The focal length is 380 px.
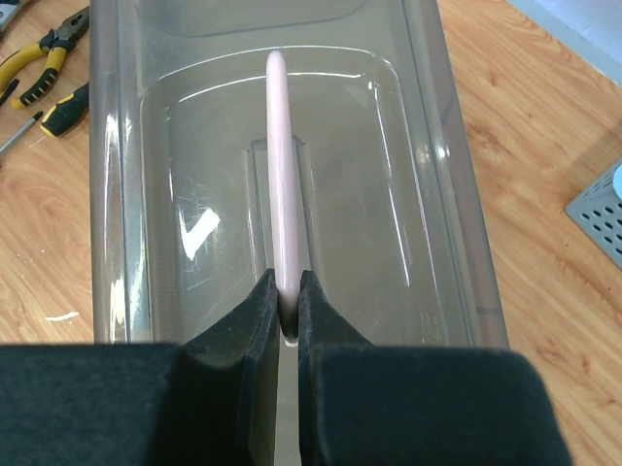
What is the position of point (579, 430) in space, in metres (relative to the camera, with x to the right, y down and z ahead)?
(0.257, 0.189, 0.354)

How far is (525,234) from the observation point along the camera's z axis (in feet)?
1.27

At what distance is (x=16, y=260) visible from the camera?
39.3 centimetres

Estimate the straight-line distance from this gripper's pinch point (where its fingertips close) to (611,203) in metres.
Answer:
0.33

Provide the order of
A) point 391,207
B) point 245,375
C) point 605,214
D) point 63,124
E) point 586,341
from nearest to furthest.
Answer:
point 245,375 → point 391,207 → point 605,214 → point 586,341 → point 63,124

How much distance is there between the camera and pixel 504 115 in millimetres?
411

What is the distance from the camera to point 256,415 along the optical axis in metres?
0.06

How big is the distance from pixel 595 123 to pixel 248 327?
1.564 ft

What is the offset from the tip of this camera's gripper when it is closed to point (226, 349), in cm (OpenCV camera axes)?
(-1.0, 0.4, -7.5)

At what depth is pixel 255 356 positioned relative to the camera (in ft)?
0.22

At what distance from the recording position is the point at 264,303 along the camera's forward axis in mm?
105

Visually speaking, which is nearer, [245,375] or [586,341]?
[245,375]

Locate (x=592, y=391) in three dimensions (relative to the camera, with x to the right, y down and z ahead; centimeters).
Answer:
(27.3, 15.5, 36.0)

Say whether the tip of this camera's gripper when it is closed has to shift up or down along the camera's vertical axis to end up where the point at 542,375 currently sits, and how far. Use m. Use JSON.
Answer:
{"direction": "down", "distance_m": 0.121}

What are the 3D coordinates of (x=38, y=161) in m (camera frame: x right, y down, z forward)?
(-0.297, -0.076, 0.412)

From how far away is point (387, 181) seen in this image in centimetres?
24.7

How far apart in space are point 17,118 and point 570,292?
2.043 ft

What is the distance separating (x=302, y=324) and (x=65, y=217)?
40.4 cm

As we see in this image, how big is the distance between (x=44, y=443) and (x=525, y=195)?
0.45m

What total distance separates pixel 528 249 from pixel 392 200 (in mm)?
224

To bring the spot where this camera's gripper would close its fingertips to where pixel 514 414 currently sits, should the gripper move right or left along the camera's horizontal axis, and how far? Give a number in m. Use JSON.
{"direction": "right", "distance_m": 0.023}

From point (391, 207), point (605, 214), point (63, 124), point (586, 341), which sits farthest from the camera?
point (63, 124)

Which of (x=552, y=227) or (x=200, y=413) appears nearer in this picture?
(x=200, y=413)

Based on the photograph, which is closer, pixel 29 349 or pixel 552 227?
pixel 29 349

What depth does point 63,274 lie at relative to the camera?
0.39 metres

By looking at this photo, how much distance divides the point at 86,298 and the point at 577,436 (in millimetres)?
499

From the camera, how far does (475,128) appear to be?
0.41 meters
